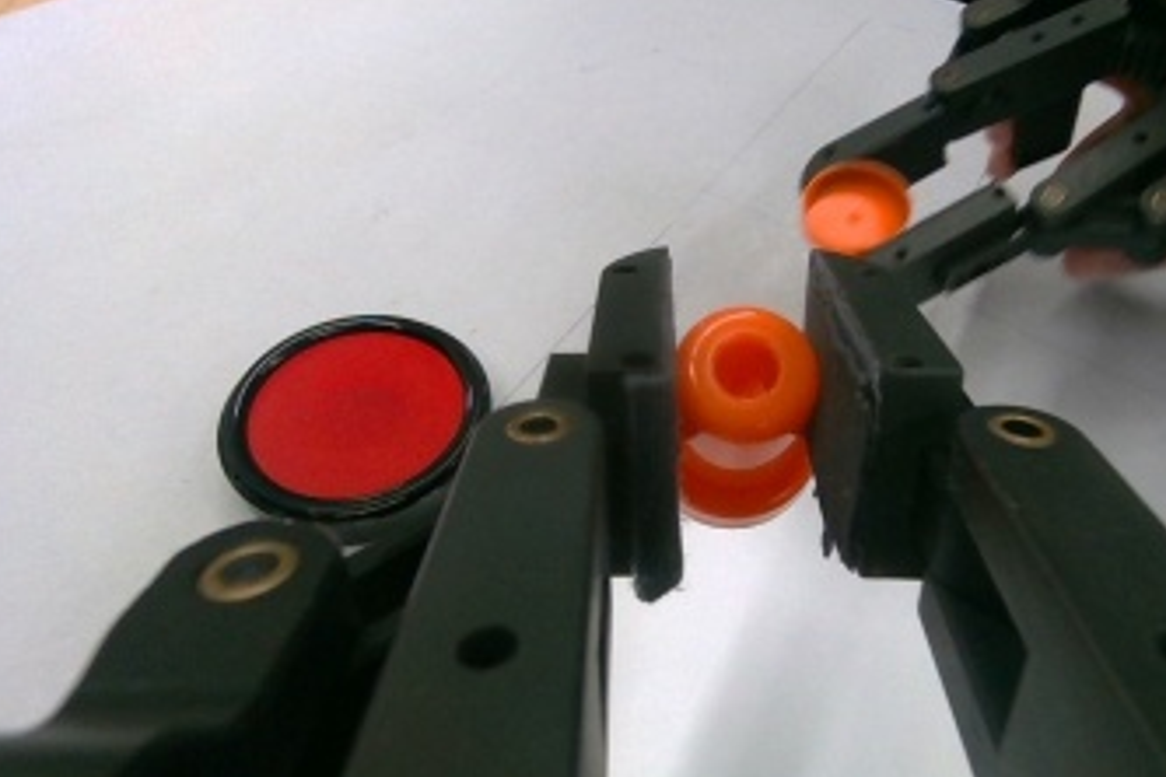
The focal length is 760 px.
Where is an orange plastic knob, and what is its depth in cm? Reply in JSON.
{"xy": [852, 201], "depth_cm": 19.1}
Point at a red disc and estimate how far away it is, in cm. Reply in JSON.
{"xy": [358, 411], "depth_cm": 20.2}
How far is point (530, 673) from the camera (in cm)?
4.8
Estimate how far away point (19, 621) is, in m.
0.171
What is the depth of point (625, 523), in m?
0.083
